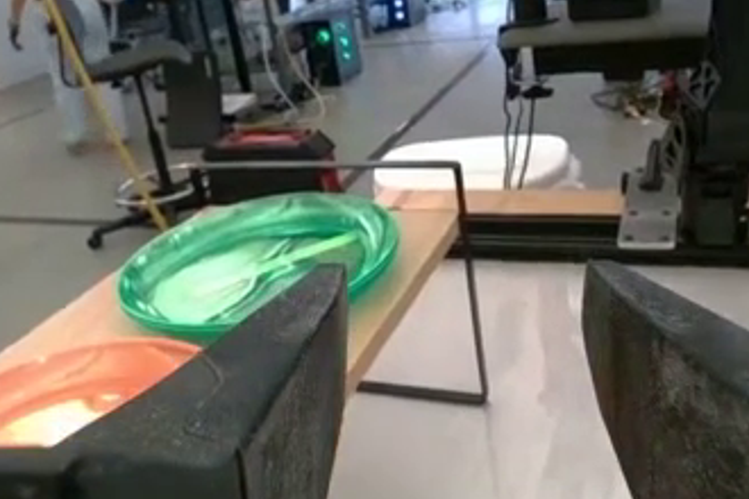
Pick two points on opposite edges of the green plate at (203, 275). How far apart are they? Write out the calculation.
Physical span ≈ 15.5 cm
Opposite edges: (120, 301), (395, 224)
Span in pixels = sqrt((395 - 120)^2 + (301 - 224)^2) = 286 px
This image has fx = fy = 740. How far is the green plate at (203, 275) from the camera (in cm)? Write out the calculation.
Depth = focal length * physical span / span in pixels = 740 * 15.5 / 286 = 40.1 cm
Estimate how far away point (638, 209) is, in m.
0.710
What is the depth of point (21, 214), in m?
3.320
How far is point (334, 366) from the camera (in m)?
0.096
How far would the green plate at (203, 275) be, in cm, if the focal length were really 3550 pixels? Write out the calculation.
Depth = focal length * physical span / span in pixels = 3550 * 15.5 / 286 = 192.4 cm
